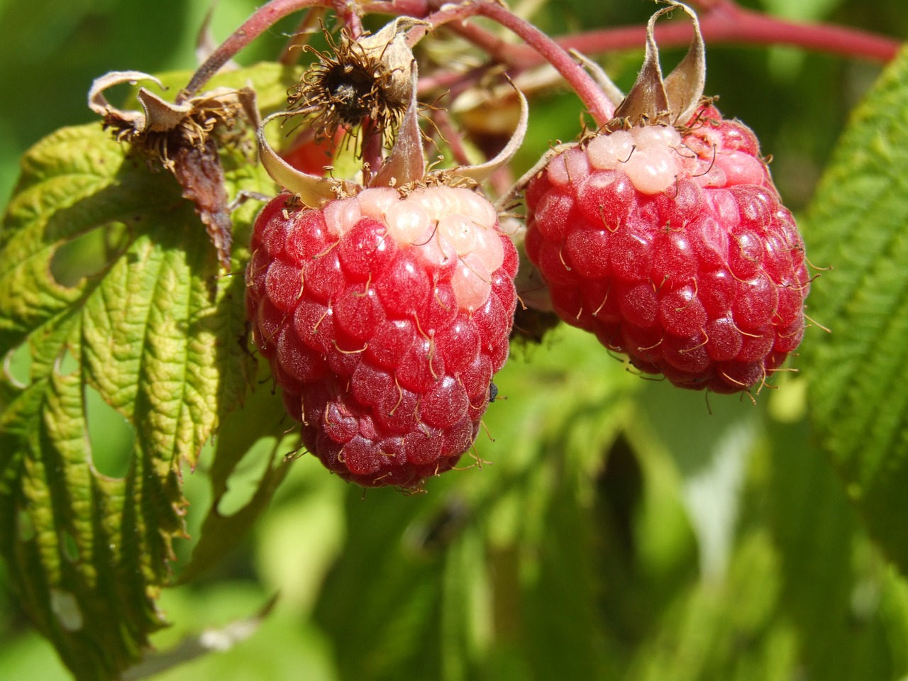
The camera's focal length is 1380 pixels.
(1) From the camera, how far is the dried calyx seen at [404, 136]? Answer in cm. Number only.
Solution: 9.3
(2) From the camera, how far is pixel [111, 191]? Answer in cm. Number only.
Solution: 10.9
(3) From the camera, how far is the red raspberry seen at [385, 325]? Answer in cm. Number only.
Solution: 9.2
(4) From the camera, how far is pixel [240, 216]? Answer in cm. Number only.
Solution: 10.5
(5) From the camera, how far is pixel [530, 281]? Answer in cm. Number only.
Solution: 10.5
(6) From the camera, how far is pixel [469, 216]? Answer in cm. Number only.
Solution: 9.4
